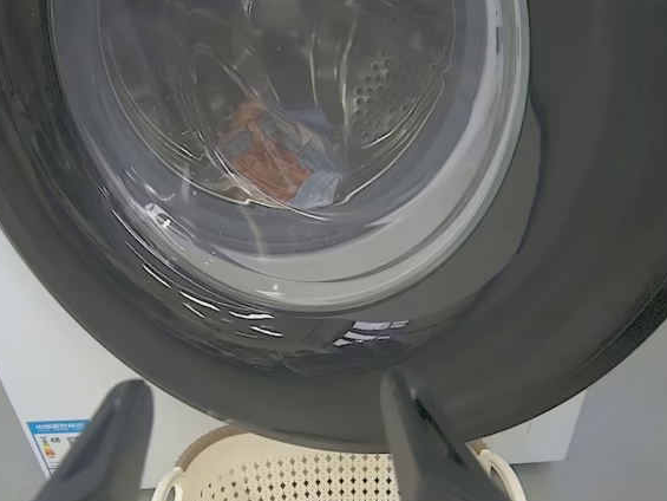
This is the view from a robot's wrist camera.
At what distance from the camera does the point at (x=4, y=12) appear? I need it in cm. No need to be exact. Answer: 37 cm.
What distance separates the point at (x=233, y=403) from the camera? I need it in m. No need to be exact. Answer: 0.42 m.
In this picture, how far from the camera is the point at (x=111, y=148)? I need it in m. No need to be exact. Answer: 0.44 m.
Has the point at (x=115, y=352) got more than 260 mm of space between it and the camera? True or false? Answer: True.
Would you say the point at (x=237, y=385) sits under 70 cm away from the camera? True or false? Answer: True.
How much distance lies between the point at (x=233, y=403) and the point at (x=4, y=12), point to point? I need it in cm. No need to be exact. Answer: 32 cm.
